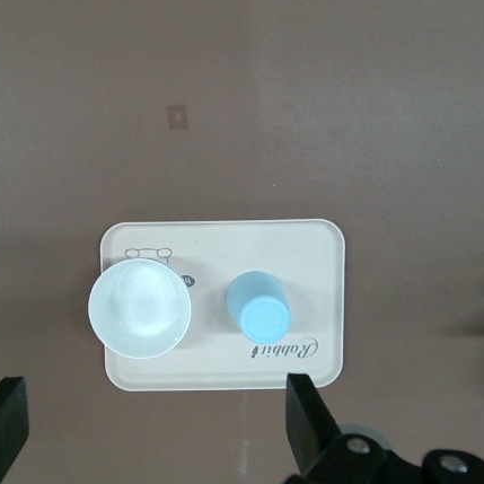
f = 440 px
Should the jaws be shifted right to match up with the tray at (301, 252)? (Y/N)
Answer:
Y
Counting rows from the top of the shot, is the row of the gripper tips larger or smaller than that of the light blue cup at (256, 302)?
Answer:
Larger.
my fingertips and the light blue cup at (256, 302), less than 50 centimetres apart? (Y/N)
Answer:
Y
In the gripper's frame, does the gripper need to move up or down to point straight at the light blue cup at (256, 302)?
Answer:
Down.
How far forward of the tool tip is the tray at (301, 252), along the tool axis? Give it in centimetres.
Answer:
About 39.0 centimetres.
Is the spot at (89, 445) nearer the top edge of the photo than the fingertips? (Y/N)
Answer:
N.
